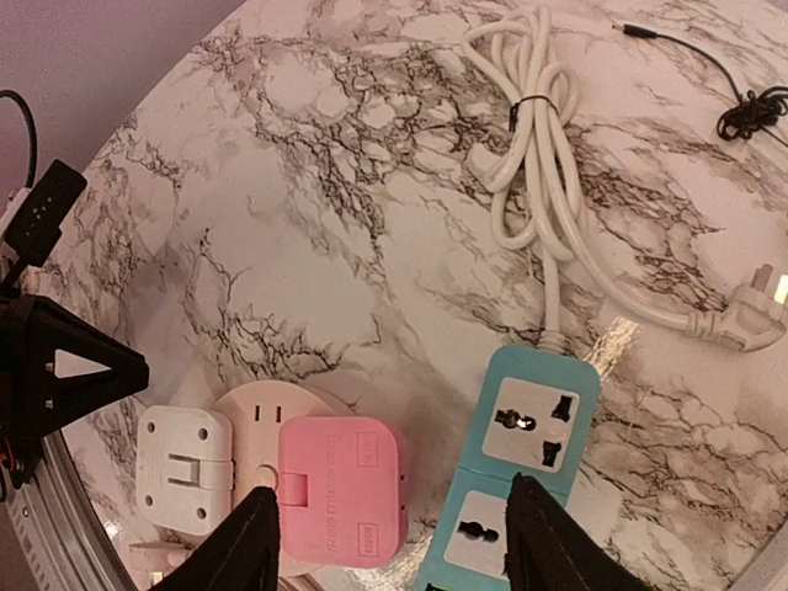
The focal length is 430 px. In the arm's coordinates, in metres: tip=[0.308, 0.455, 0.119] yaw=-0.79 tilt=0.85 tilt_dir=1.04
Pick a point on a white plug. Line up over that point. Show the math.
White plug: pixel (754, 323)
Going straight down, the gripper lands at: (451, 474)
Offset right in the picture ≈ 0.153 m
Offset up in the picture ≈ 0.051 m
Picture right, in the arm's axes = (cos(yaw), sin(yaw)) = (cos(-0.79), sin(-0.79)) = (0.704, -0.710)
Picture up, in the arm's axes = (-sin(yaw), cos(yaw)) = (0.710, 0.704)
Move = offset right × picture right + offset up × picture up = 0.153 × (0.704, -0.710) + 0.051 × (0.710, 0.704) = (0.144, -0.073) m
Goal = tip + move = (0.308, 0.455) + (0.144, -0.073) = (0.452, 0.382) m
Length of the move = √(0.144² + (-0.073)²) = 0.161 m
Lined up to begin with (within 0.02 m)? 0.161 ≥ 0.02, so no
